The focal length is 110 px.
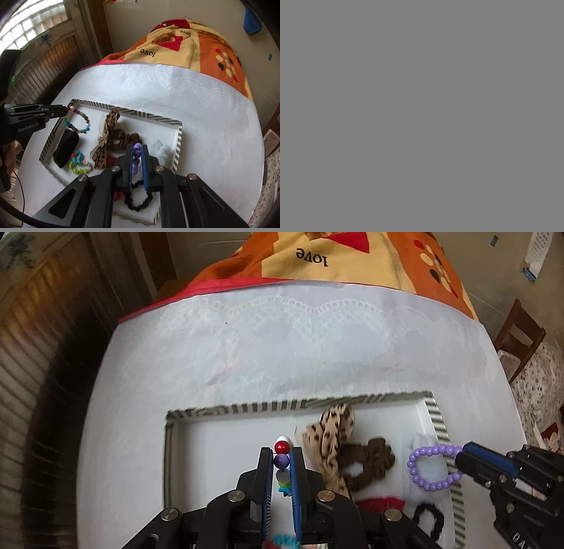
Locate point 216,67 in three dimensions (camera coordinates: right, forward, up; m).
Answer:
(0.267, 0.249, 0.172)

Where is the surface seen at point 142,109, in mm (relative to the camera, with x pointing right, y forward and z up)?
(19, 285, 28)

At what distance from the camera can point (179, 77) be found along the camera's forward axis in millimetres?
268

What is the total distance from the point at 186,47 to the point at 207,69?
0.359 feet

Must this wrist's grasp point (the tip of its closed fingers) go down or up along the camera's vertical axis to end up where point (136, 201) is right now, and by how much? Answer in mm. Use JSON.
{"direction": "down", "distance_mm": 129}

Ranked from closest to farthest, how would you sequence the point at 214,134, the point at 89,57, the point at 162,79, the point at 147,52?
the point at 214,134 < the point at 162,79 < the point at 147,52 < the point at 89,57

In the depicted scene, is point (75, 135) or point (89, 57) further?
point (89, 57)

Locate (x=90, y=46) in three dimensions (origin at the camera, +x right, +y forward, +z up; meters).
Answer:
(-0.283, 0.514, 0.457)

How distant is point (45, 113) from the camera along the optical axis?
110 millimetres

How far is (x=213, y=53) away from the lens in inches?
10.69

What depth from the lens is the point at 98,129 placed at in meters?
0.272

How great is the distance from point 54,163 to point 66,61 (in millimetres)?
501

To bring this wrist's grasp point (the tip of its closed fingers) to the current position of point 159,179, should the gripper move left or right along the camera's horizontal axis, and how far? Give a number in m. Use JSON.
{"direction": "right", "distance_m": 0.017}

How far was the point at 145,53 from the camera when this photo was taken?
1.064 feet

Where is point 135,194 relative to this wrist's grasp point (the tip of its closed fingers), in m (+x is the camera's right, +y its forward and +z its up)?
(0.000, 0.052, -0.115)

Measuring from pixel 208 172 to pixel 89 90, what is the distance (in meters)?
0.433

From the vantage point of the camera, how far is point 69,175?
20.7cm

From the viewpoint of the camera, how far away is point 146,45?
334 millimetres

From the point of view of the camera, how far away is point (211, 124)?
235 mm

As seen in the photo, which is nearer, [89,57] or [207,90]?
[207,90]

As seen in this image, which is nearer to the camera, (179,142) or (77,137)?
(179,142)

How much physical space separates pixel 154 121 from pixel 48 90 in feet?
1.732

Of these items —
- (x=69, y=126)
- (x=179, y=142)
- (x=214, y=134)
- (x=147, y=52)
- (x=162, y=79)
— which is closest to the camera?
(x=69, y=126)

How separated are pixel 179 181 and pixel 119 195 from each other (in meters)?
0.146

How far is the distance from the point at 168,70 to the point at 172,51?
9.4cm

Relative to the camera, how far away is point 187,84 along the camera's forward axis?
0.261 m

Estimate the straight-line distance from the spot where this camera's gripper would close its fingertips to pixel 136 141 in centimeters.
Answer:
10.2
